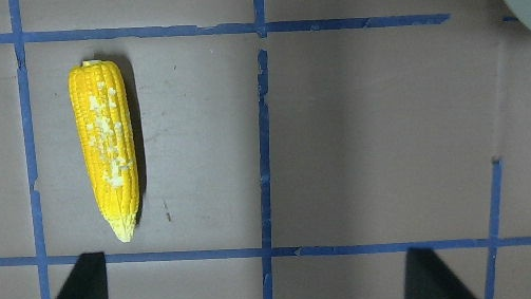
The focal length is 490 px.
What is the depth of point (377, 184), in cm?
50.8
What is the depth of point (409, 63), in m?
0.48
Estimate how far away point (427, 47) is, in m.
0.48
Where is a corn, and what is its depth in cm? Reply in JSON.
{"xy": [95, 83], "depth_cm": 45.6}
